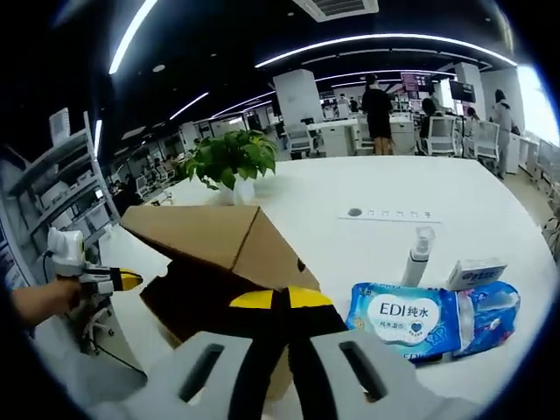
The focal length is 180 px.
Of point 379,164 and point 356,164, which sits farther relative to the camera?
point 356,164

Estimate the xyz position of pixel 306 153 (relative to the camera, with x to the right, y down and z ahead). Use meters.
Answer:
(0.500, -1.027, 3.433)

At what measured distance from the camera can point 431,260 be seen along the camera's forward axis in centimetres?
25.9

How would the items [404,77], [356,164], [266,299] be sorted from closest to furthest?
1. [266,299]
2. [356,164]
3. [404,77]

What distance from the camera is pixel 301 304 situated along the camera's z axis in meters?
0.089

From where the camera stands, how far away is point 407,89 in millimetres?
1973

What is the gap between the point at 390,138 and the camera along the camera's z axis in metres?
2.259

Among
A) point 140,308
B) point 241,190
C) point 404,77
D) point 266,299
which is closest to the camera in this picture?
point 266,299

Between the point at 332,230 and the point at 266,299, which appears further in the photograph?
the point at 332,230

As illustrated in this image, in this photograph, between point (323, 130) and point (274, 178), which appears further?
point (323, 130)

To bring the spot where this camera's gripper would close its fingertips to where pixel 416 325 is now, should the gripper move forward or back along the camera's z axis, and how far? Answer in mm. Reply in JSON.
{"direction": "forward", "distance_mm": 22}

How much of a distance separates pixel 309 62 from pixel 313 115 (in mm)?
1705

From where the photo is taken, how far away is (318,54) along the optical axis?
3.642 meters

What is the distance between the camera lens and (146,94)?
2877 millimetres

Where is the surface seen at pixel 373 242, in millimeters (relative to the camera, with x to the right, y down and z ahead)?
(201, 79, 361)

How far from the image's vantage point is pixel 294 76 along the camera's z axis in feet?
14.905

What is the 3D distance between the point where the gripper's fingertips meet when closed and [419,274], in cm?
20.9

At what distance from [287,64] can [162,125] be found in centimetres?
462.4

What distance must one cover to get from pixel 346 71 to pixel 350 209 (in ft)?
20.822

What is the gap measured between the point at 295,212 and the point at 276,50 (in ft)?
14.410

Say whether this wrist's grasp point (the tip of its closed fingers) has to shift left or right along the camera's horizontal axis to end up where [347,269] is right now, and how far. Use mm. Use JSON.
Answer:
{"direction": "right", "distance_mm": 116}

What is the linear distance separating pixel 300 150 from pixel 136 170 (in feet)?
18.060

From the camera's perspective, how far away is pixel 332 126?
9.107 ft

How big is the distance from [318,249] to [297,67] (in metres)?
5.900

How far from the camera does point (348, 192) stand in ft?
1.933

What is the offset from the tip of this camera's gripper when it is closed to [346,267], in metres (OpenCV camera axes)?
(0.116, 0.061, 0.199)

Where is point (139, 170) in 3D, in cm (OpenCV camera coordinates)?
(-483.1, -125.4, 486.8)
